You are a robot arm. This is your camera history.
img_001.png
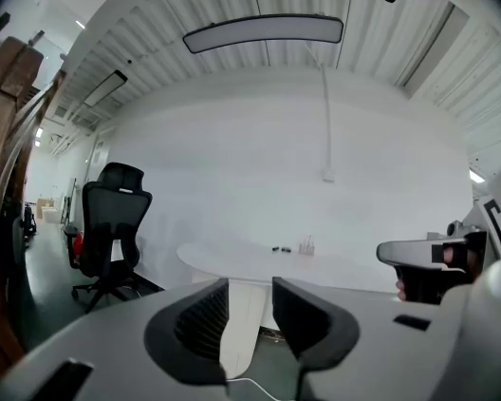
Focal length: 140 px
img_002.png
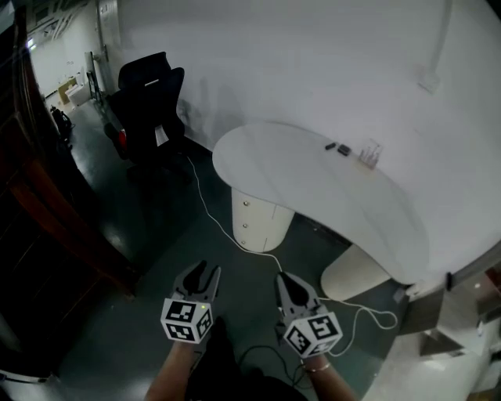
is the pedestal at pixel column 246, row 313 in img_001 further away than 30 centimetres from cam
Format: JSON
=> {"result": true}
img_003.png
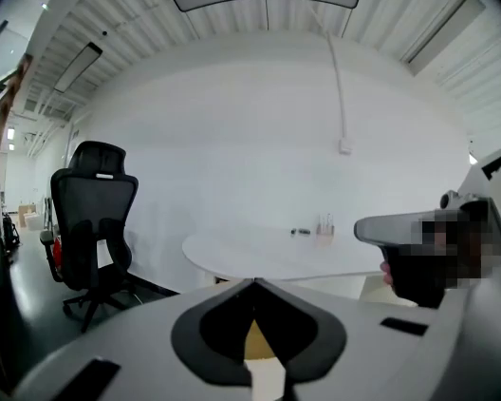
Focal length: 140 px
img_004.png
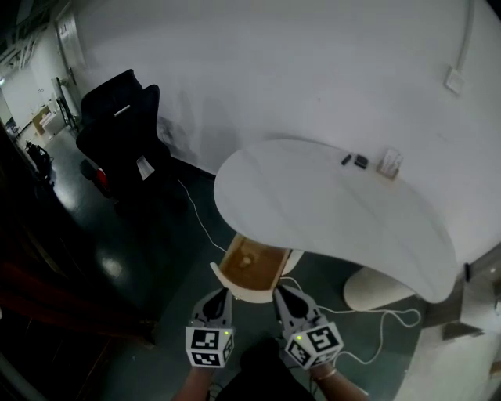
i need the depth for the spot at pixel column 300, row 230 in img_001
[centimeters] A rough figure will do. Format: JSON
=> {"result_cm": 93}
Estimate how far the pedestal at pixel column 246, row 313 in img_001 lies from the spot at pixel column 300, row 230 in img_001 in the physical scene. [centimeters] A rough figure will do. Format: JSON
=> {"result_cm": 62}
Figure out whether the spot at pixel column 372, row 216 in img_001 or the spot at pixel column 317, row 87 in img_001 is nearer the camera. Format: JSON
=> {"result": "spot at pixel column 372, row 216 in img_001"}
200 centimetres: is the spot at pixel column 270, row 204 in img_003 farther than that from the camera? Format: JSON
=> {"result": false}
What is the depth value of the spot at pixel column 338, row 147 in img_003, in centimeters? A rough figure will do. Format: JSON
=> {"result_cm": 82}
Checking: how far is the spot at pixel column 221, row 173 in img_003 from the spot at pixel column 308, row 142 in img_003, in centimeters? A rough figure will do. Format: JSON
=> {"result_cm": 59}
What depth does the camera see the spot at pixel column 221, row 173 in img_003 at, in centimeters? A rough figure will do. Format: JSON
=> {"result_cm": 92}
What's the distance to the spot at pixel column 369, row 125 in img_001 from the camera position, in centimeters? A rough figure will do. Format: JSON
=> {"result_cm": 92}
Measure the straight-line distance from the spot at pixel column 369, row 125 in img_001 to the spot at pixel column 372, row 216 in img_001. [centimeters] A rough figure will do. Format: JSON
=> {"result_cm": 77}
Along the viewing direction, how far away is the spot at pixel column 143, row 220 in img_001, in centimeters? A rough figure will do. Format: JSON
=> {"result_cm": 127}
